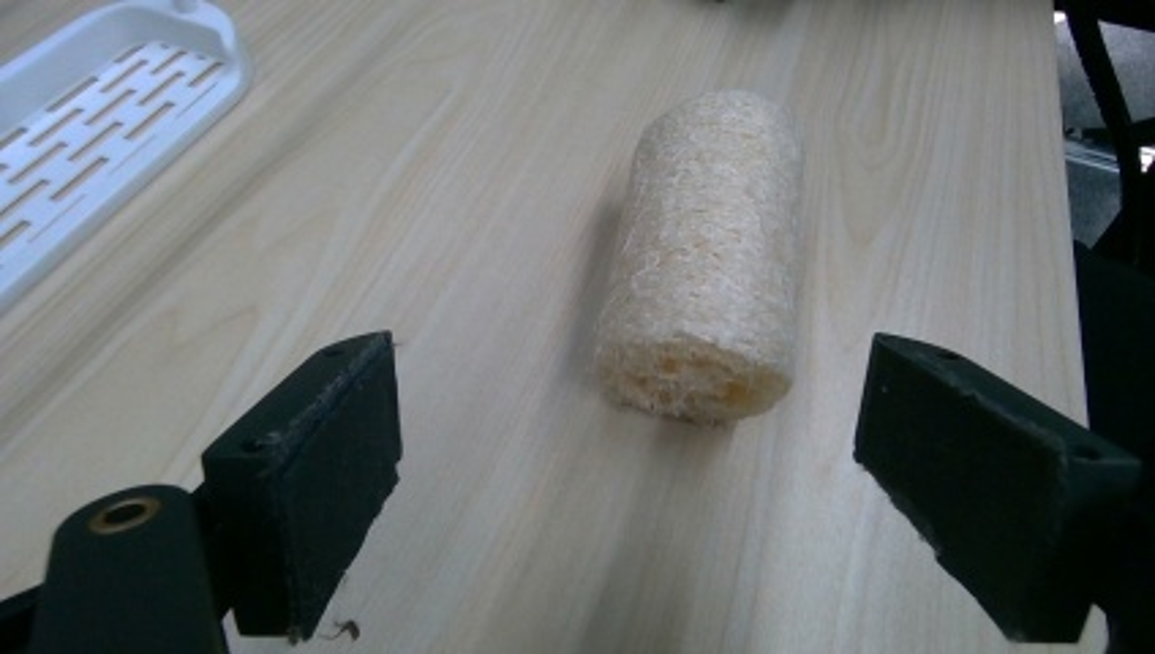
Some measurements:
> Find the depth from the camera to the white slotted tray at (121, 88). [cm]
22 cm
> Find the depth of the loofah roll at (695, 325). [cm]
12 cm
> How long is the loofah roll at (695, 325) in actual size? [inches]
3 in
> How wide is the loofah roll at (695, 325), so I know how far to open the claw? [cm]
4 cm
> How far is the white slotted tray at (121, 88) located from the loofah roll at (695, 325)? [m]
0.24 m
